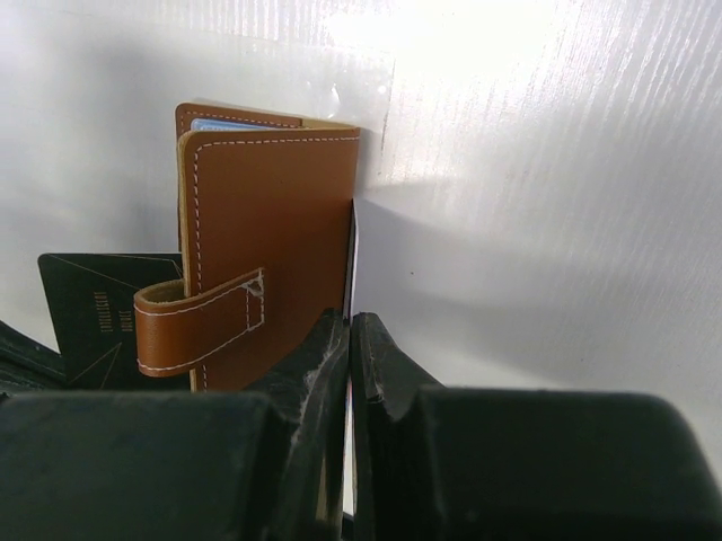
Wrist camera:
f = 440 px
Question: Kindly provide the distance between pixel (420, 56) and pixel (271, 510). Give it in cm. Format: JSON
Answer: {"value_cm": 15.1}

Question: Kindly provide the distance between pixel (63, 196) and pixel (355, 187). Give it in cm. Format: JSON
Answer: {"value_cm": 17.4}

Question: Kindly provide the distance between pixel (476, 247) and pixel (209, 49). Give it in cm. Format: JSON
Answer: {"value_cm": 13.5}

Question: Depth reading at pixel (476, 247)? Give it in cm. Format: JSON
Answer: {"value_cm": 16.3}

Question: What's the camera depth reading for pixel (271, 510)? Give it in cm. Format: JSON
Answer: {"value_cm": 3.4}

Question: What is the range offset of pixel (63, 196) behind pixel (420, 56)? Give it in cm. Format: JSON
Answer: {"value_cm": 8.9}

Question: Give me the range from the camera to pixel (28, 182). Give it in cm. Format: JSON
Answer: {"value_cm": 24.8}

